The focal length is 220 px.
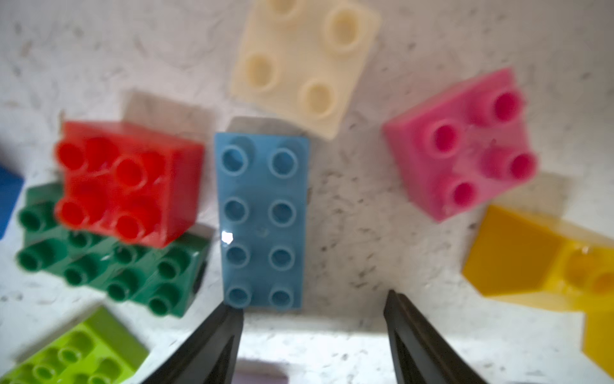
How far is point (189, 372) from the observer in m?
0.063

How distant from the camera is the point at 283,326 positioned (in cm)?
10.3

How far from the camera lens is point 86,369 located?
0.095 m

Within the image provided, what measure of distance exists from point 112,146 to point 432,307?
141mm

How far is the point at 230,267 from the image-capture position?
0.079 m

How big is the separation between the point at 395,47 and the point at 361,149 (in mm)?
35

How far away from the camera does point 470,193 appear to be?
64mm

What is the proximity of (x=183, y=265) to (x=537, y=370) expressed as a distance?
17.6cm

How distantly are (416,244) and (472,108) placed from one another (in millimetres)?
56

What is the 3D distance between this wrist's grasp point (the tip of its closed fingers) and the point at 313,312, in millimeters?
8

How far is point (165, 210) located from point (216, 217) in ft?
0.078

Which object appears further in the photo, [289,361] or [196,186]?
[289,361]

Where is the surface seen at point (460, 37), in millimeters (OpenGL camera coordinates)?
(53, 50, -76)

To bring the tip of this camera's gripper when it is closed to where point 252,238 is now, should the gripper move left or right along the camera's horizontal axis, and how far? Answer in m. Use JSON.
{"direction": "left", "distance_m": 0.022}

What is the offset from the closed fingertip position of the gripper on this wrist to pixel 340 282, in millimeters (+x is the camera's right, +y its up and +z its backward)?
(13, 10, -4)

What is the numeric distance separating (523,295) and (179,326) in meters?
0.141

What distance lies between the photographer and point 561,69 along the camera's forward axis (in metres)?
0.078

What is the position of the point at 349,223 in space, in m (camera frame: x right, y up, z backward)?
(0.017, -0.014, -0.093)

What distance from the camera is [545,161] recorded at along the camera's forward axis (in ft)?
0.278

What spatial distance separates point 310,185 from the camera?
0.292 feet

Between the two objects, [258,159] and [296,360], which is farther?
[296,360]

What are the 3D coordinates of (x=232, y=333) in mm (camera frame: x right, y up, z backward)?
(-32, -56, -88)

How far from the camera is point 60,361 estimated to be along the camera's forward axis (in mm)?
92

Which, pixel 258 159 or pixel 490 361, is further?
pixel 490 361

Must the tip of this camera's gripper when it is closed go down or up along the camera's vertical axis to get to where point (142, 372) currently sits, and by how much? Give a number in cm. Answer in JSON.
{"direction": "down", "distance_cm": 3.6}
